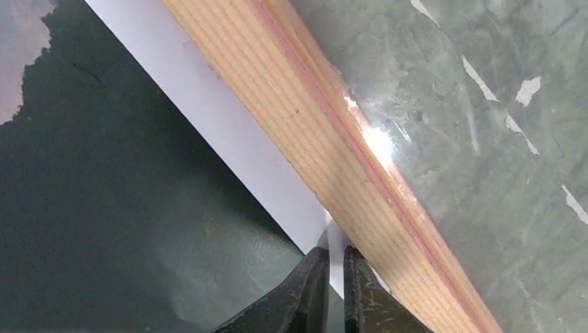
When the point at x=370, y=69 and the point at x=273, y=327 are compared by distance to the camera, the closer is the point at x=273, y=327.
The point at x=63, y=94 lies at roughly 5.0 inches from the camera.
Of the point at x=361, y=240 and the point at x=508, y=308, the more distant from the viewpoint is the point at x=508, y=308.
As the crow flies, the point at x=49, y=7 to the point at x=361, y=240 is 3.7 inches.
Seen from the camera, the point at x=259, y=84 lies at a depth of 4.5 inches.
